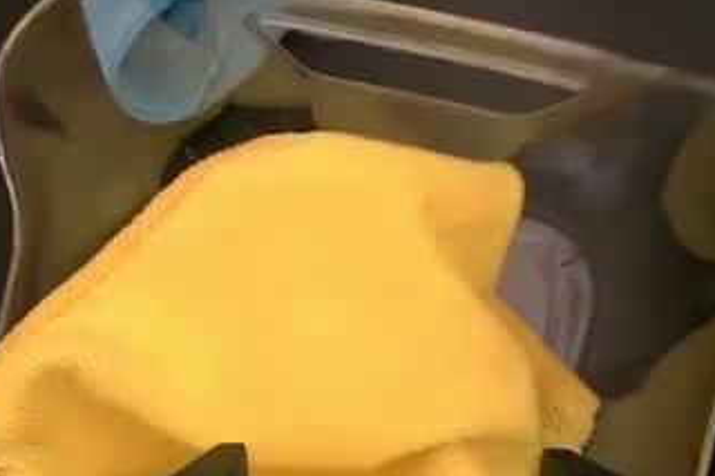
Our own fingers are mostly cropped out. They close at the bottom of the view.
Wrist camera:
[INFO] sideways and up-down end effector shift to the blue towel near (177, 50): Left 0.061 m and up 0.064 m
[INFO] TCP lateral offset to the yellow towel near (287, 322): Left 0.021 m
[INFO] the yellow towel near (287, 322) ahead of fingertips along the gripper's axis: 0.062 m
